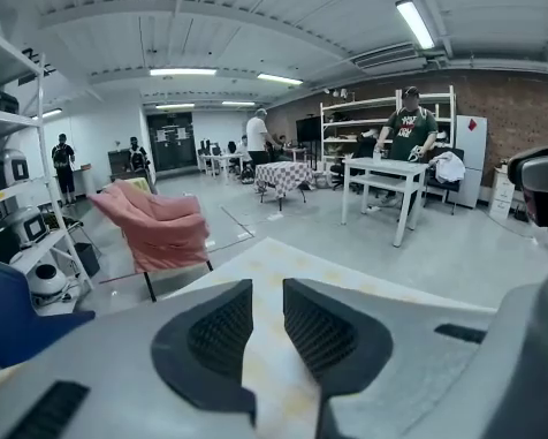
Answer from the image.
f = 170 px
Now find how far the point at [219, 260] is from the point at [286, 220].
[A] 0.1 metres [B] 0.2 metres [C] 0.5 metres [D] 1.1 metres
D
The point at [272, 59] to the point at [130, 96], how far?
[A] 5.8 metres [B] 3.7 metres
B
How far does the point at [334, 113] lie from the point of view of this shot?
[A] 2.1 metres [B] 3.9 metres [C] 0.6 metres [D] 1.1 metres
B
